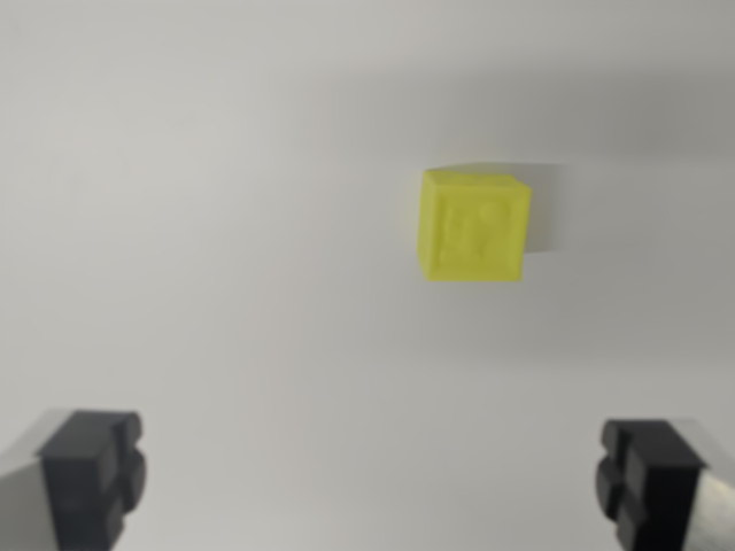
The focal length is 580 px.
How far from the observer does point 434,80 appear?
0.35 m

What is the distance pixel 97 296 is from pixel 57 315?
0.098ft

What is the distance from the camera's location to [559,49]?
0.34m

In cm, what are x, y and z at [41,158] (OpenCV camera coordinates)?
(-20.4, -7.2, 35.8)

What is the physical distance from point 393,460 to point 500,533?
10.3cm

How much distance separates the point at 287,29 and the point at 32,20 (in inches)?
5.77

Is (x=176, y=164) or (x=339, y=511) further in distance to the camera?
(x=339, y=511)

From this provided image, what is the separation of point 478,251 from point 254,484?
0.793 feet

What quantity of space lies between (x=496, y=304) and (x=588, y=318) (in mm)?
63

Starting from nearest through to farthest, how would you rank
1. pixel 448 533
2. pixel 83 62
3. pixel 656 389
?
pixel 83 62 < pixel 656 389 < pixel 448 533

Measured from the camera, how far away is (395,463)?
1.386ft

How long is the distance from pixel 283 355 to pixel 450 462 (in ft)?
0.48

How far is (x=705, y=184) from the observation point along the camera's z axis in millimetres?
368

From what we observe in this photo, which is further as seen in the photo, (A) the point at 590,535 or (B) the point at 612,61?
(A) the point at 590,535

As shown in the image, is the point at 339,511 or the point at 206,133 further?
the point at 339,511

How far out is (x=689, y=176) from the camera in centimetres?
36.7

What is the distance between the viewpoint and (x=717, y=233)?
1.238 feet

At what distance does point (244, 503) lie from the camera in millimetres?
429

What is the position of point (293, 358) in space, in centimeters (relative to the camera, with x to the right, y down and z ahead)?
(-5.7, 5.6, 39.7)

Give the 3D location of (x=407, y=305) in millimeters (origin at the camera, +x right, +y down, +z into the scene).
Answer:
(21, 19, 388)

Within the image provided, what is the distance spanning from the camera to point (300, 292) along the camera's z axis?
0.38 meters

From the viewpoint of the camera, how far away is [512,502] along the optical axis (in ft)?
1.42

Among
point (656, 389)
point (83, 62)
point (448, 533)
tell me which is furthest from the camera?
point (448, 533)
